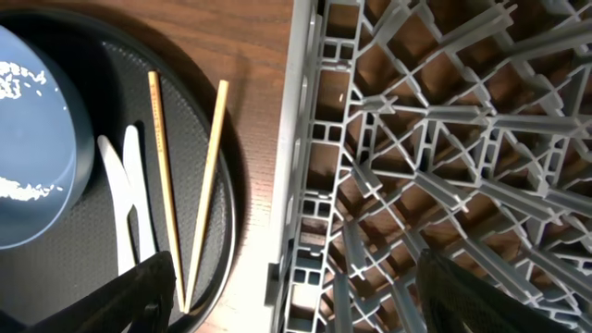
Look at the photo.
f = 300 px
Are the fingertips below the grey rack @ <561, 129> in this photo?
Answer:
yes
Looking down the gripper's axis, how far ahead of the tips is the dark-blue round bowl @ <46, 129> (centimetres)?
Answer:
20.3 centimetres
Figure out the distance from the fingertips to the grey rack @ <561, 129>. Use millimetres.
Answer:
242 millimetres
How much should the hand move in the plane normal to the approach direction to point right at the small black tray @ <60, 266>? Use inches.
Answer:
left: 9.8 inches, then down: 6.3 inches
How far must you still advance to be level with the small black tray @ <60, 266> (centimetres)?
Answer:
17.0 centimetres
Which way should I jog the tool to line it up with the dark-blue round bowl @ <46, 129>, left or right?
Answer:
left
